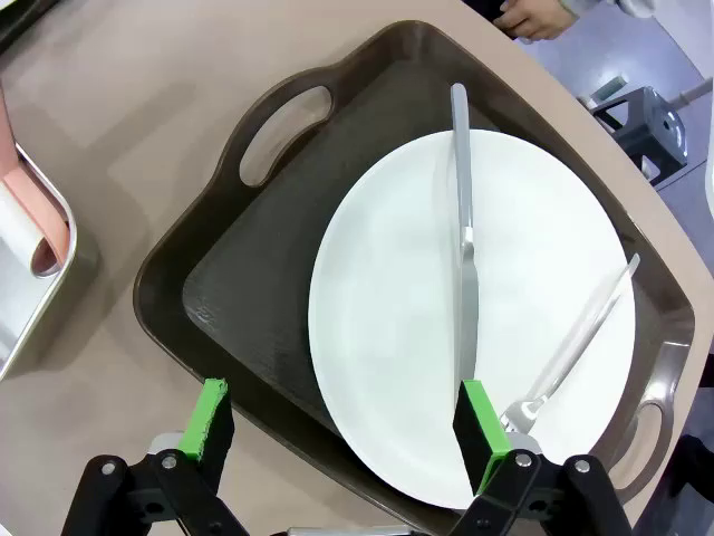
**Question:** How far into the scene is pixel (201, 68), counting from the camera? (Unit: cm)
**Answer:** 25 centimeters from the camera.

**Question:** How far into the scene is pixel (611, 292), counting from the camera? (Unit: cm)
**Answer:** 27 centimeters from the camera.

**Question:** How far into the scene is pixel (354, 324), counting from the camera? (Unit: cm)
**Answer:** 23 centimeters from the camera.

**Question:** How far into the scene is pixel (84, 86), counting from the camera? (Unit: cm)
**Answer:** 23 centimeters from the camera.

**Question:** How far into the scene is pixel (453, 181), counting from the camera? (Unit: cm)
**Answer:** 25 centimeters from the camera.

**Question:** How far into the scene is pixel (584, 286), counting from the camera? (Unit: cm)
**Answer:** 27 centimeters from the camera.

